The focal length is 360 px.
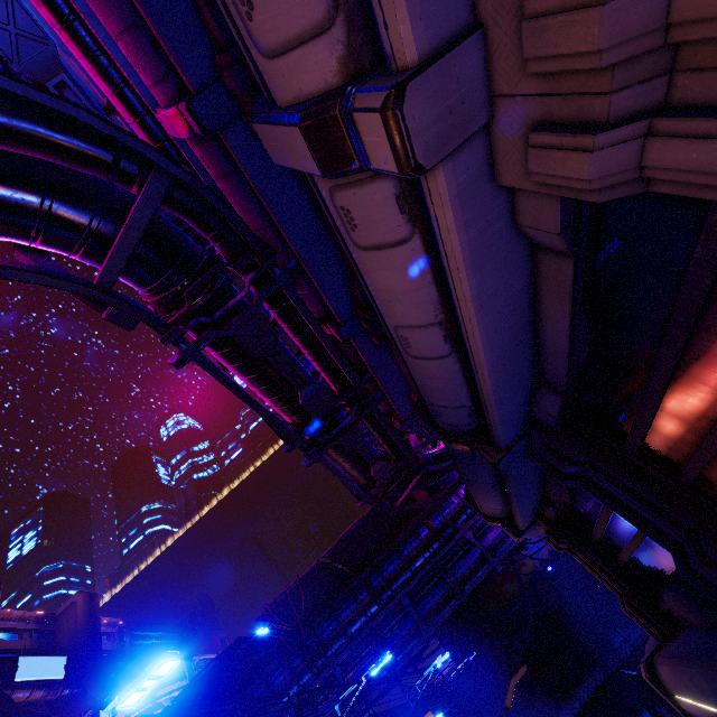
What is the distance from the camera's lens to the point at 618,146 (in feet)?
5.82

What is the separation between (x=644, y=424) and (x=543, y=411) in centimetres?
119

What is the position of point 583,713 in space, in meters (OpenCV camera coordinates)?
(14.97, 23.63, 23.89)

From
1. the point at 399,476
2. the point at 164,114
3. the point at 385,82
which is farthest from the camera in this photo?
the point at 399,476

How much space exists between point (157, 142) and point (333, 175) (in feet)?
22.5

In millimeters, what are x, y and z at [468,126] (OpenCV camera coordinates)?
(667, -1405, 2166)

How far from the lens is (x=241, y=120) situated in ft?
18.2

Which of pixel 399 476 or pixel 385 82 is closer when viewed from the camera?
pixel 385 82

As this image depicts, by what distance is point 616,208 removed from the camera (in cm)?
255

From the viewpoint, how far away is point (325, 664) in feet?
65.9

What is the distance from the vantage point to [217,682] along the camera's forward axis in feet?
62.1

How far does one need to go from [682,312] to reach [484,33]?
2312 mm

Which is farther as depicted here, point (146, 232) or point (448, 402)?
point (146, 232)

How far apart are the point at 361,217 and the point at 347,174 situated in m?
0.46

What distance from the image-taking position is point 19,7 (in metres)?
5.34

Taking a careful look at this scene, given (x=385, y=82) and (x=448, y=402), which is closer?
(x=385, y=82)

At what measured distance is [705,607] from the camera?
5262mm

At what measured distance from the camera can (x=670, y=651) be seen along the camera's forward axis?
249 inches

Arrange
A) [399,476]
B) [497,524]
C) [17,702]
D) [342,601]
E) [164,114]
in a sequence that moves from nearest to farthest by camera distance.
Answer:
[164,114]
[497,524]
[399,476]
[342,601]
[17,702]

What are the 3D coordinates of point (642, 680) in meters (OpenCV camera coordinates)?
(14.72, 16.69, 18.58)

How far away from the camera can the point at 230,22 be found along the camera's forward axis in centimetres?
235

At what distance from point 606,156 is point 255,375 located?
24.9 feet

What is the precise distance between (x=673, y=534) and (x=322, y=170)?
5461mm
